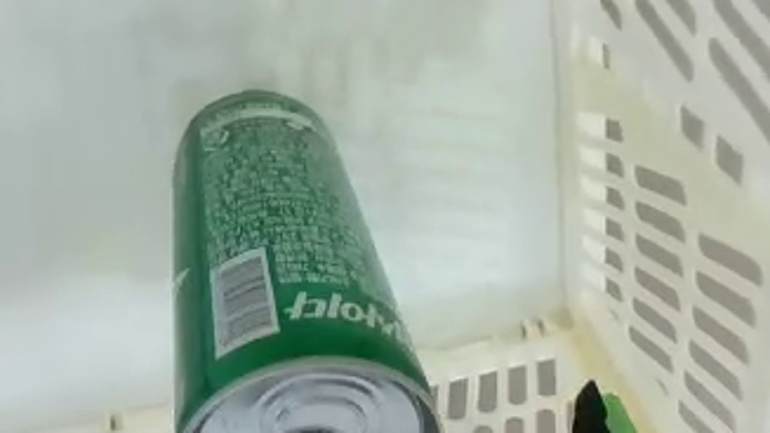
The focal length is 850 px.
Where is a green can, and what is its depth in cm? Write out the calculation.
Location: (283, 295)
Edges: (173, 319), (401, 315)
Span in pixels = sqrt((401 - 173)^2 + (319 - 315)^2) = 228 px
True span ≈ 4.9 cm
Distance from the camera = focal length * true span / span in pixels = 850 * 4.9 / 228 = 18.3 cm
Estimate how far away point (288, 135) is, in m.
0.232
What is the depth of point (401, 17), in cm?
25.1
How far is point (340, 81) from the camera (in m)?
0.260
